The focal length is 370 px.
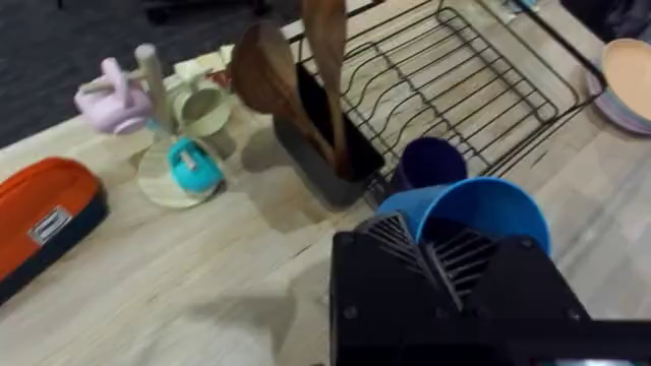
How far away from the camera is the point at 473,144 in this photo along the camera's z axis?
57.6cm

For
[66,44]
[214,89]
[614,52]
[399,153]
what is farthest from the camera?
[66,44]

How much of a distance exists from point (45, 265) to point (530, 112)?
0.718 metres

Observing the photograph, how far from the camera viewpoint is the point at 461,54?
2.133 feet

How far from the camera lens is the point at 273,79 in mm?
329

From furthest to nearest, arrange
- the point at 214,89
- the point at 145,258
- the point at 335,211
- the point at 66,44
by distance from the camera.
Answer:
the point at 66,44 > the point at 335,211 > the point at 145,258 > the point at 214,89

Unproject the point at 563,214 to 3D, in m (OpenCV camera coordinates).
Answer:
(0.360, 0.041, 0.555)

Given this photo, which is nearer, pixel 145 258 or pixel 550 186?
pixel 145 258

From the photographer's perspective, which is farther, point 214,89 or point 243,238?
point 243,238

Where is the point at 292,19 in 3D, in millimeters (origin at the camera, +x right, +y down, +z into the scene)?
(-144, -798, 1769)

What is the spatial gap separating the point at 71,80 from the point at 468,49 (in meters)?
1.502

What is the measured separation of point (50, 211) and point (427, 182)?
42.8 centimetres

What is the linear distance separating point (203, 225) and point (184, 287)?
76mm

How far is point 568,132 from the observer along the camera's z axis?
0.623 metres

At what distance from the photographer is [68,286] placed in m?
0.407

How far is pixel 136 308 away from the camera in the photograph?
40.9 centimetres

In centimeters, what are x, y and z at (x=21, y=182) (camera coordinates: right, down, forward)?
(-28.3, -0.4, 34.9)

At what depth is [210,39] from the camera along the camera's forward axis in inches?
65.24

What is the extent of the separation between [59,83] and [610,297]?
1.804 m

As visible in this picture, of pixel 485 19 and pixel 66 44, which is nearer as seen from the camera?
pixel 485 19

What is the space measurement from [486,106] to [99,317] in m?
0.618

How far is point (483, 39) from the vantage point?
25.90 inches

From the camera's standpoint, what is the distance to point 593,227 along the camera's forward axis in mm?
556
